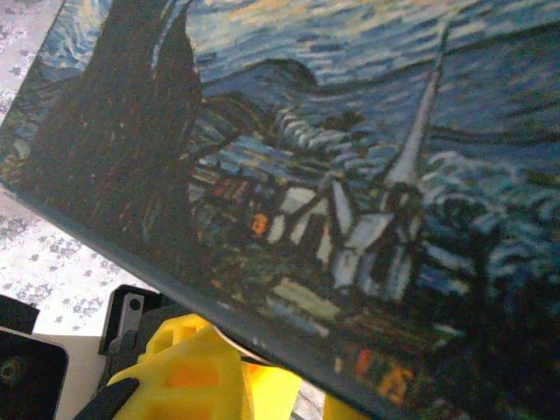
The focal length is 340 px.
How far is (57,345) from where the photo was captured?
0.134 metres

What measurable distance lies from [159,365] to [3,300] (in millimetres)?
101

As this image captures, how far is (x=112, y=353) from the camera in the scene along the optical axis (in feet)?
0.497

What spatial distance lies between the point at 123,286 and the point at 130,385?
0.136m

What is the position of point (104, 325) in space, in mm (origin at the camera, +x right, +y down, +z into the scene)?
(-90, 59, 173)

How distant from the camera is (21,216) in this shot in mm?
547

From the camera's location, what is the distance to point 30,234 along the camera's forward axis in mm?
555

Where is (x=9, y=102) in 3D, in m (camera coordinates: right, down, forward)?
(-0.426, -0.169, 0.530)

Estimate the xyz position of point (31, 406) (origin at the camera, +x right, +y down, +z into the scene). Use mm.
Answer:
(-88, 69, 119)

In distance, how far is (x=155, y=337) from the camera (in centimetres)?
14.3

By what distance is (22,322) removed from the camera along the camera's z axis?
5.12 inches

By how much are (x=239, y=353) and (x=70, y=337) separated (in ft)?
0.382

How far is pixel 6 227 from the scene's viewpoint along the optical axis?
21.07 inches

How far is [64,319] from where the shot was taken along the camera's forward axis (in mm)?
591

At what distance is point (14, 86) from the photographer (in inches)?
21.02
